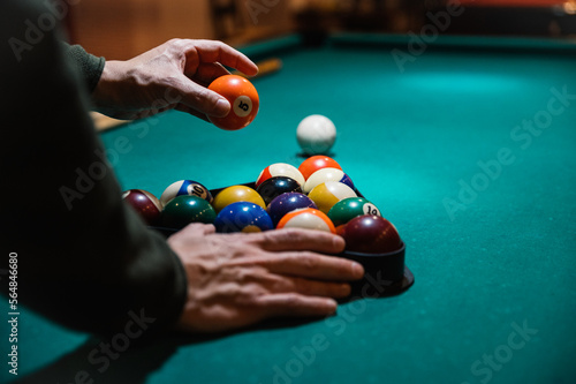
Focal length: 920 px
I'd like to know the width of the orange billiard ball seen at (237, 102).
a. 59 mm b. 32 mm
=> a
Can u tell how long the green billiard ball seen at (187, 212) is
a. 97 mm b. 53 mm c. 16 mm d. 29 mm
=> b
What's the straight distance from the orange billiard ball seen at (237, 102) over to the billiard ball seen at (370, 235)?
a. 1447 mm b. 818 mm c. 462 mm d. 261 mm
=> d
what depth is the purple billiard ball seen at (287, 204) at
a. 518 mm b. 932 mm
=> b
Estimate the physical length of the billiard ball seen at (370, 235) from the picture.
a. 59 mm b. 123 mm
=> a
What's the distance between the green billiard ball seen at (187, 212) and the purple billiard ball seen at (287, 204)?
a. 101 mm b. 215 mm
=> a
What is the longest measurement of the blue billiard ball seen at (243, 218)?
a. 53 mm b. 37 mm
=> a
